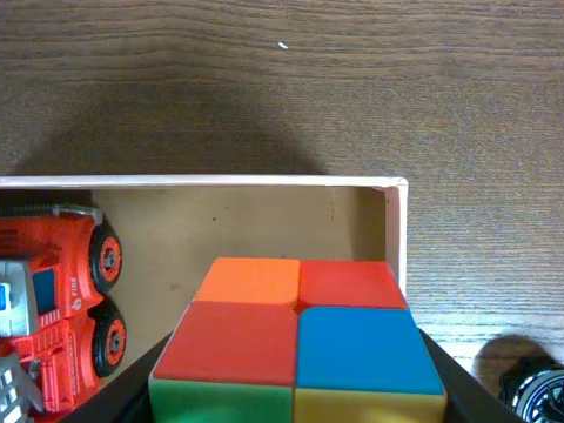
Question: Compute the depth of the surface at (322, 279) in camera coordinates. A rough figure will do. Say it as you would aloud.
Answer: ninety-eight millimetres

Question: Tell me how far into the scene the surface at (310, 246) sits, measured from the camera. A rough figure will do. Say it as you would aloud.
Answer: two hundred sixteen millimetres

Question: How far off is the surface at (33, 126) from whoever took this picture? A rough figure will do. Say it as you would aloud.
Answer: two hundred four millimetres

Question: Check which of the surface at (219, 242) and the surface at (351, 343) is farther from the camera.
Answer: the surface at (219, 242)

Question: Now determine: the surface at (222, 327) or the surface at (334, 167), which is farther from the camera?
Answer: the surface at (334, 167)

Question: Can you estimate how far the surface at (310, 246) is from the surface at (219, 242)? A rough figure will do. Say it as you would aloud.
Answer: fifty-one millimetres

